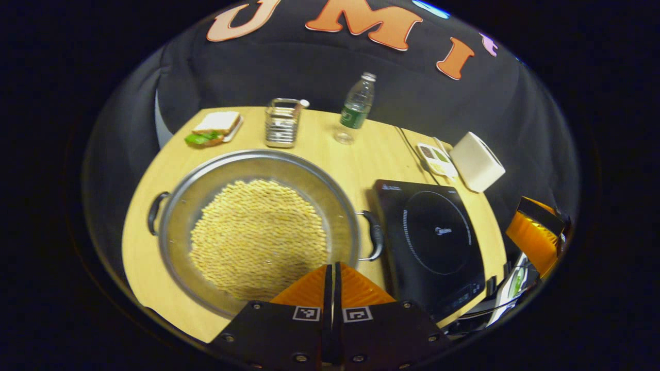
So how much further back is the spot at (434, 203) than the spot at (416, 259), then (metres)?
0.08
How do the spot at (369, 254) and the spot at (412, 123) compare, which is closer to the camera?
spot at (369, 254)
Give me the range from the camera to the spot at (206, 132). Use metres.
0.30
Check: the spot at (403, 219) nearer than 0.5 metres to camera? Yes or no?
Yes
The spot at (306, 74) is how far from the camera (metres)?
0.43
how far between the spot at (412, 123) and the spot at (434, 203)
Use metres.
0.46
